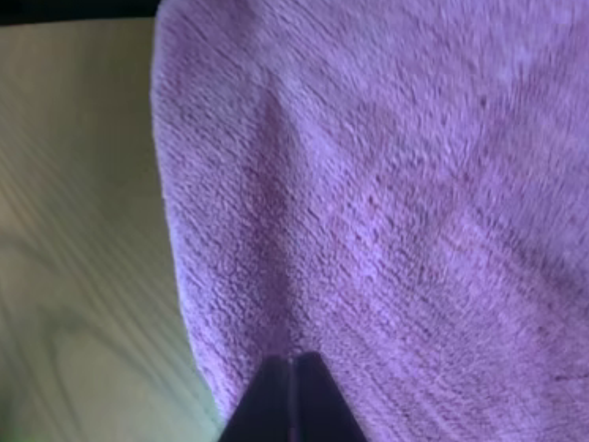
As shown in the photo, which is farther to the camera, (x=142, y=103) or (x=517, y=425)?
(x=142, y=103)

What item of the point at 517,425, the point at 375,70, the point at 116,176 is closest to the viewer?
the point at 517,425

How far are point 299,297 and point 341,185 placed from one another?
5.0cm

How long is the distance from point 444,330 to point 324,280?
0.167 ft

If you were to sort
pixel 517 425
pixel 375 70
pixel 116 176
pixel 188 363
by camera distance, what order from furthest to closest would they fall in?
1. pixel 116 176
2. pixel 188 363
3. pixel 375 70
4. pixel 517 425

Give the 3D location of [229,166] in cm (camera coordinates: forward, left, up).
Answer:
(21.6, 2.7, 2.3)

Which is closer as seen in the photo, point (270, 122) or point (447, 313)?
point (447, 313)

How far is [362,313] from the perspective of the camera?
202 mm

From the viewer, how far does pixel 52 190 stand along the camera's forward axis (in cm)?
31.1

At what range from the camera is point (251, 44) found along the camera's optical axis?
221mm

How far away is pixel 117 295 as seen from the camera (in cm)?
28.0

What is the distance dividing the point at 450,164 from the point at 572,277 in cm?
5.3

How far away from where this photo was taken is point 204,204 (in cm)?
21.6

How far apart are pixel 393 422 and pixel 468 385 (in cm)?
3.3

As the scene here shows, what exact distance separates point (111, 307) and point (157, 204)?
0.219ft

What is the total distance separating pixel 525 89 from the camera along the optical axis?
17.0cm

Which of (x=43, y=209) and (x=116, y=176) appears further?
(x=43, y=209)

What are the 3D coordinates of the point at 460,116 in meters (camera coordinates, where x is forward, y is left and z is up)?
(0.181, -0.058, 0.037)

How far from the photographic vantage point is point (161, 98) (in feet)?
0.727

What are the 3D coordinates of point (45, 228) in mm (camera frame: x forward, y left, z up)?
(316, 156, -4)

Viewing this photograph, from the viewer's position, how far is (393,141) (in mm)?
194

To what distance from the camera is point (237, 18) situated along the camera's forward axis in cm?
22.2

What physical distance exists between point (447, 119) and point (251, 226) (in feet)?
0.288
